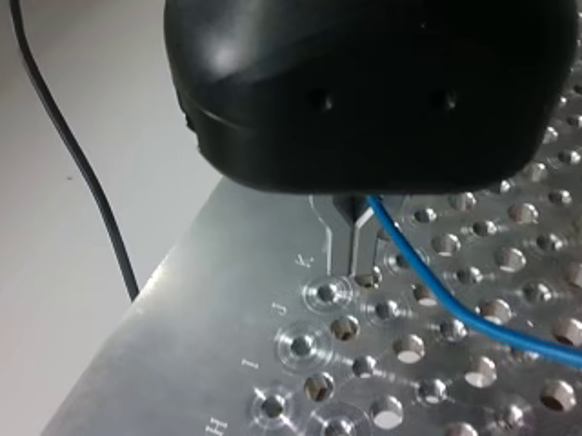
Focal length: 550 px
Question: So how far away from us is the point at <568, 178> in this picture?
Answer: 19.0 cm

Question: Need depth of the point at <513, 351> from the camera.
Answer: 15.5 cm

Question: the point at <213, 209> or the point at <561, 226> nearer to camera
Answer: the point at <561, 226>

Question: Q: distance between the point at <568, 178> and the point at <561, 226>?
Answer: 2.2 cm

